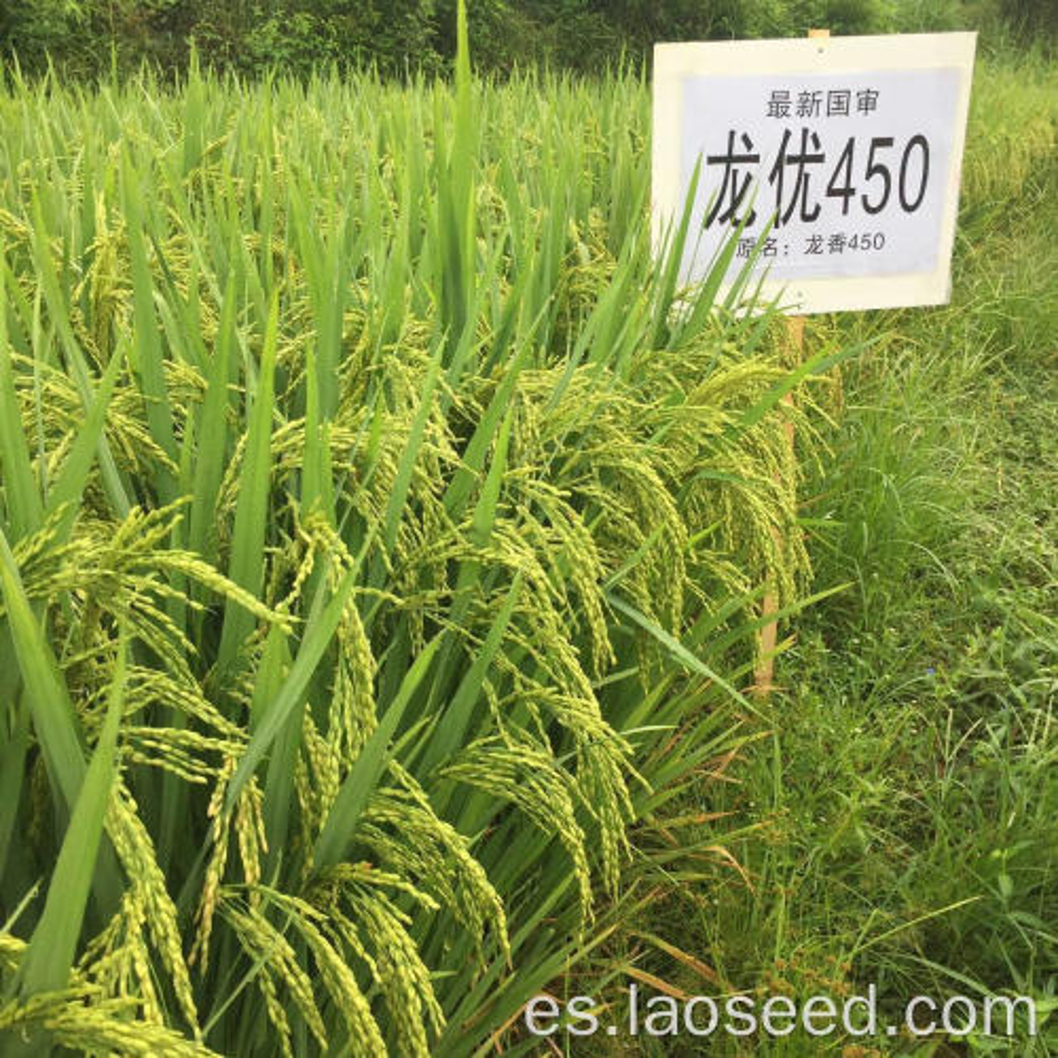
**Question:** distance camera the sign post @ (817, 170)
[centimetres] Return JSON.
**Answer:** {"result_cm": 268}

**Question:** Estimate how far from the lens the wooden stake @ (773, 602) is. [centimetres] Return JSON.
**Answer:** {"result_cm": 249}

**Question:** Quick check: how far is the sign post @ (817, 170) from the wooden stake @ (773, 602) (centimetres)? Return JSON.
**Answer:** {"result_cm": 69}

